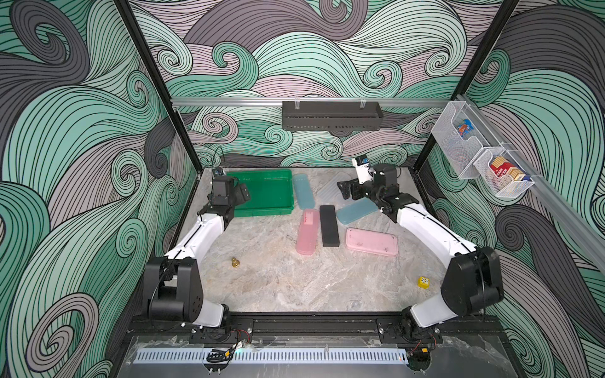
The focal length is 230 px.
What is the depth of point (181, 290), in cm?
43.1
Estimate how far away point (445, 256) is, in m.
0.48
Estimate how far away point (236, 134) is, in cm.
112.3
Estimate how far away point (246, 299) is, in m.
0.81
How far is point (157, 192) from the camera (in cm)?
91.6
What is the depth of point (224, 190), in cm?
67.3
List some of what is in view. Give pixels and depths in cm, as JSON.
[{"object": "blue red item in bin", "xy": [462, 128], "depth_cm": 85.7}]
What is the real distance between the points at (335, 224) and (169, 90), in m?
0.90
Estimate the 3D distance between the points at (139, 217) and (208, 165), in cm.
50.9
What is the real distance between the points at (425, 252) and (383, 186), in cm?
46.3
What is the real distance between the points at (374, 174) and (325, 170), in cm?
56.2
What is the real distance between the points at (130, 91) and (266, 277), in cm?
80.4
